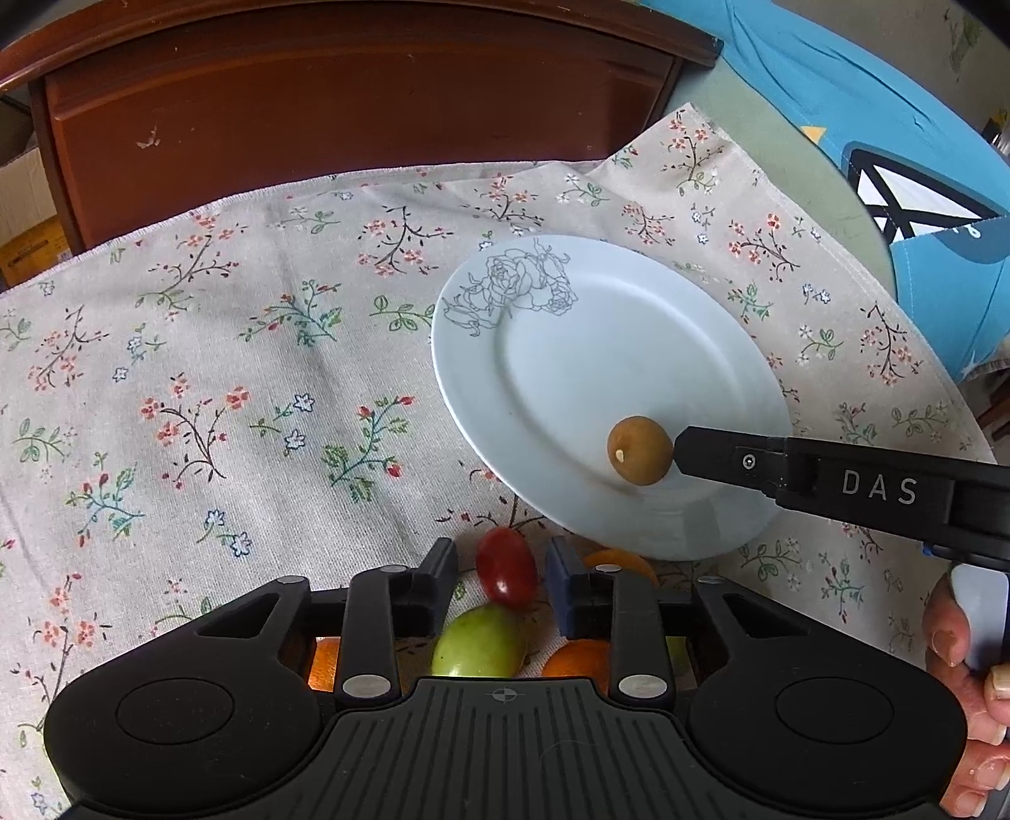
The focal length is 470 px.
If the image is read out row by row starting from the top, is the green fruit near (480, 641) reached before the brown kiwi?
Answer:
No
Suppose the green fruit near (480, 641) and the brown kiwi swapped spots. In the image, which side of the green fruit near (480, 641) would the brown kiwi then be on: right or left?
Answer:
Left
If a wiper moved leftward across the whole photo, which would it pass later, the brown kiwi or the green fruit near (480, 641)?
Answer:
The green fruit
